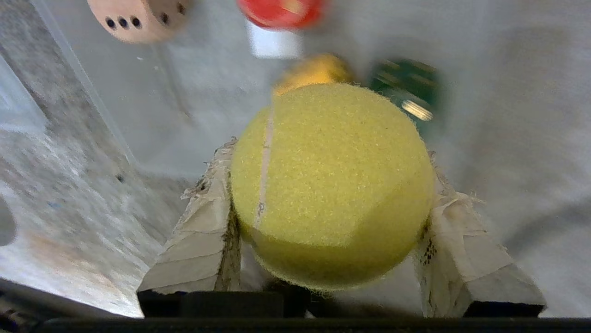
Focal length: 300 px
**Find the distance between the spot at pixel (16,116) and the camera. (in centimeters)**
44.0

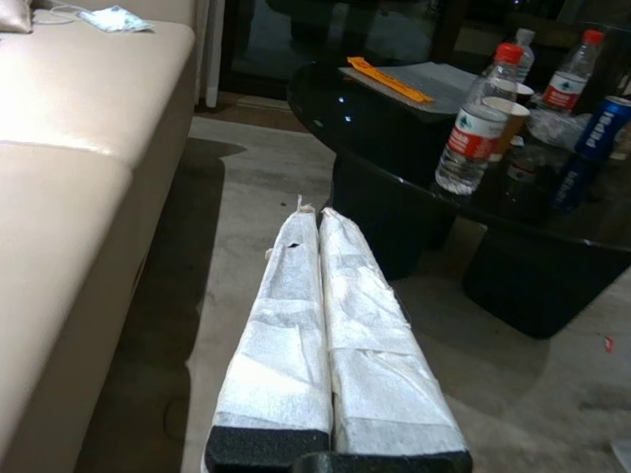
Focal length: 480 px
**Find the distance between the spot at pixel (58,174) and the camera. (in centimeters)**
58.4

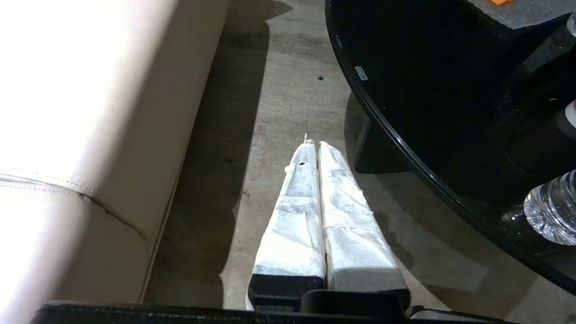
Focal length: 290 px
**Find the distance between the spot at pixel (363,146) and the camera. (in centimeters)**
68.4

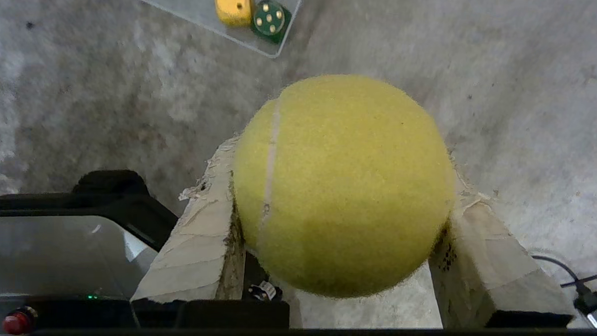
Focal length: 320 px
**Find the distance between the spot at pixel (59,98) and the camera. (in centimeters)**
55.8

